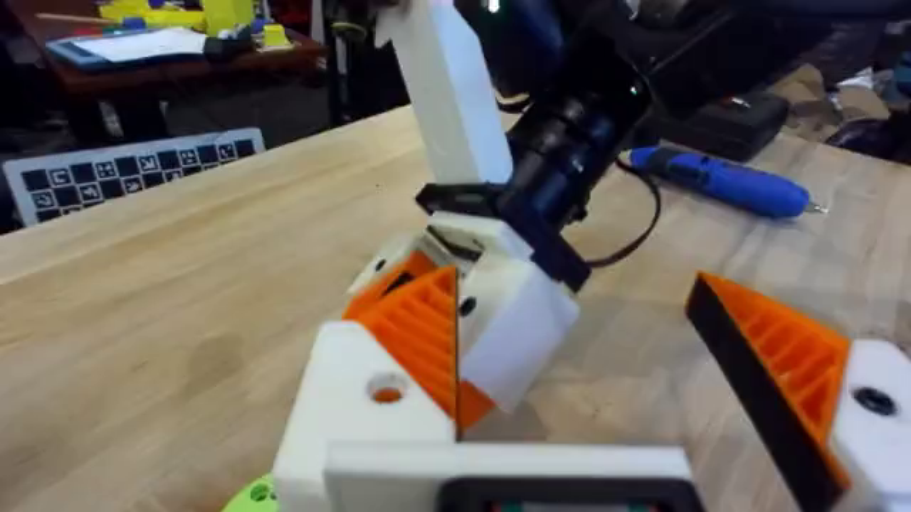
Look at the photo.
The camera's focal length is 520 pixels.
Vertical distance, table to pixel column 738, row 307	0.218m
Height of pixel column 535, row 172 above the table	0.174m
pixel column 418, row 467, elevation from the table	0.225m
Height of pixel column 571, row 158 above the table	0.180m
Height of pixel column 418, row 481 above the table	0.224m
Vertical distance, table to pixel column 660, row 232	0.000m
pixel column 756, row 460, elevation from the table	0.000m
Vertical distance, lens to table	0.290m
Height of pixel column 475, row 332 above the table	0.134m
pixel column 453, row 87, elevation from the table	0.219m
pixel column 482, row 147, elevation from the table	0.195m
